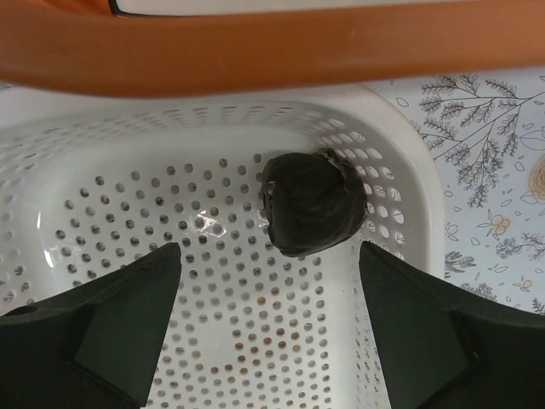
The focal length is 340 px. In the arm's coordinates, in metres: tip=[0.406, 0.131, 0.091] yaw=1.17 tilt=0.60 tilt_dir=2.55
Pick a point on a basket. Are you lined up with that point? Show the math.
Basket: pixel (111, 179)
Going straight down, the gripper lands at: (257, 207)
Error right in the picture ≈ -0.087 m
Error up in the picture ≈ 0.022 m
Picture right, in the arm's axes = (cos(yaw), sin(yaw)) = (cos(1.17), sin(1.17)) = (0.390, 0.921)
Picture up, in the arm's axes = (-sin(yaw), cos(yaw)) = (-0.921, 0.390)
Move = error right × picture right + error up × picture up = -0.087 × (0.390, 0.921) + 0.022 × (-0.921, 0.390) = (-0.054, -0.072) m
Goal = tip + move = (0.406, 0.131) + (-0.054, -0.072) = (0.352, 0.059) m
Length of the move = √((-0.054)² + (-0.072)²) = 0.090 m
Lined up (within 0.02 m)? 0.090 ≥ 0.02, so no
